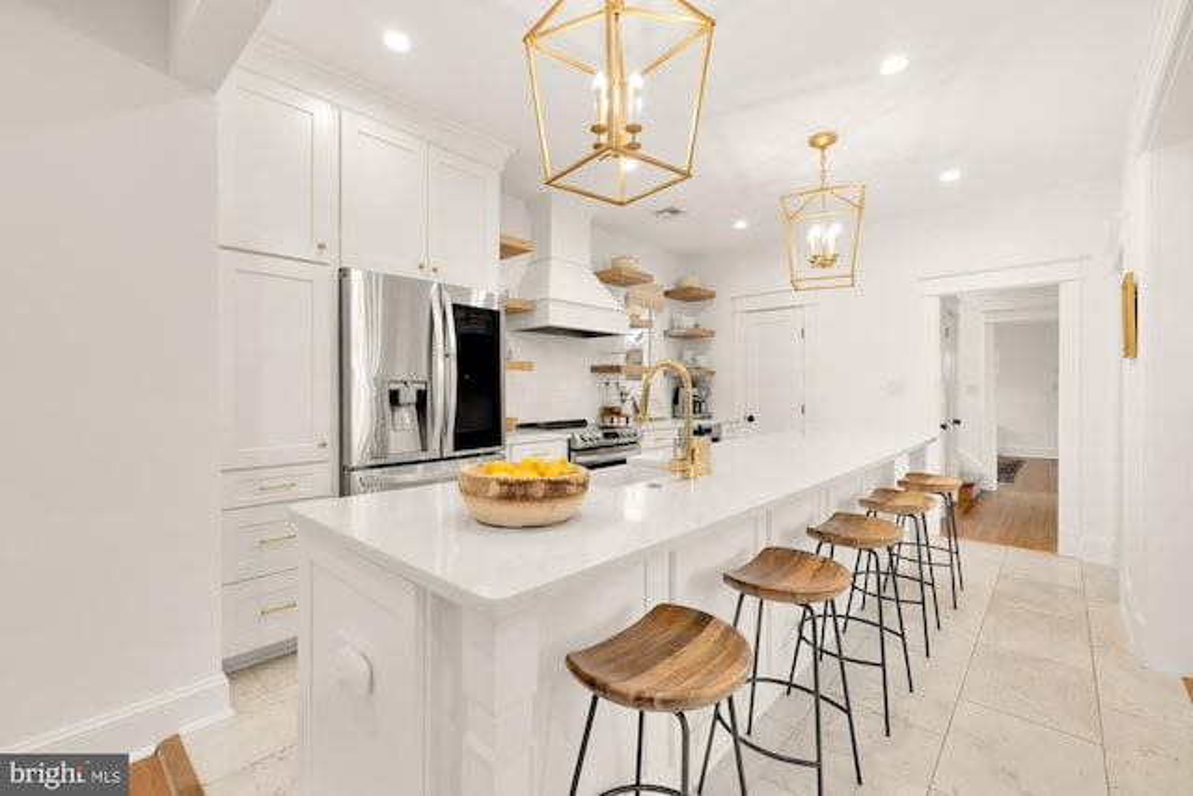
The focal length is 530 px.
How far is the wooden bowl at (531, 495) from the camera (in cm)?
117.2
